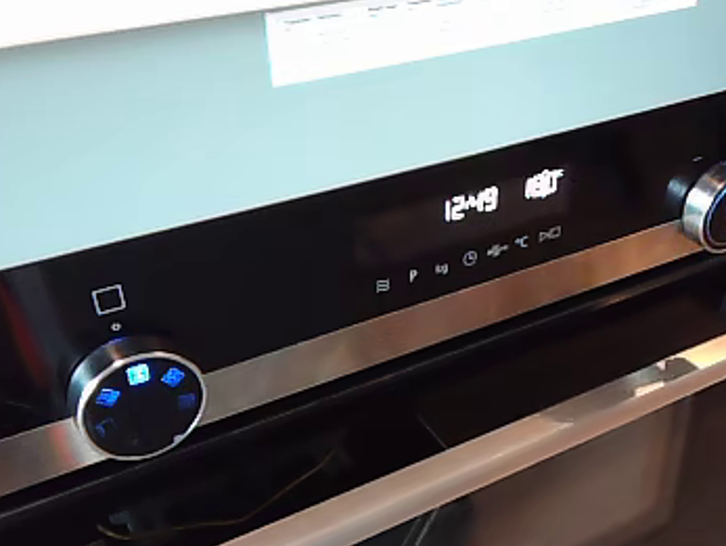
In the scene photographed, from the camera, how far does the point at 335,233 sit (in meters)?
0.425

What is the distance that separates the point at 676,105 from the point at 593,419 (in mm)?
177

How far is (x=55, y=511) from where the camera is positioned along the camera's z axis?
1.395 feet

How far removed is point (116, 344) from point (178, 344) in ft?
0.087

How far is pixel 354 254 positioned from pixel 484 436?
5.57 inches

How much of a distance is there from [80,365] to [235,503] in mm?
116

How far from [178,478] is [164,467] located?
0.010m

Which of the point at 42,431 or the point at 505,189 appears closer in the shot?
the point at 42,431

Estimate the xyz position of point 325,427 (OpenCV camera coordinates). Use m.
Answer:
(-0.019, 0.078, 0.477)

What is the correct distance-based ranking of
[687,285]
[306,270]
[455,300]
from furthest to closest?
[687,285] > [455,300] > [306,270]

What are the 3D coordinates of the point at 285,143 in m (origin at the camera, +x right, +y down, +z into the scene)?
(-0.029, -0.050, 0.389)

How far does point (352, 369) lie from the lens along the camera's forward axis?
0.468 metres

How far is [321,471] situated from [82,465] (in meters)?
0.120

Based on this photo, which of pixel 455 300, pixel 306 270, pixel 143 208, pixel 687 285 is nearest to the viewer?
pixel 143 208

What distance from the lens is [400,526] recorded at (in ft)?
1.749

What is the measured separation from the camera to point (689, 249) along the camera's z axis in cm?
54.7

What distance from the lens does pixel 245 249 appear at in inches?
16.07

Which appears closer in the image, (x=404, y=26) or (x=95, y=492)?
(x=404, y=26)

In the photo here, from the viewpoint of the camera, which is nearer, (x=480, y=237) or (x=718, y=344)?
(x=480, y=237)

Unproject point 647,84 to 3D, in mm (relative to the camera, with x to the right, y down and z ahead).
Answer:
(140, -93, 466)

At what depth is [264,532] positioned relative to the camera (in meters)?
0.460

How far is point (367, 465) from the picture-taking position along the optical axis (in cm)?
50.3

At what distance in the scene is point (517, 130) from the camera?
44.2 centimetres
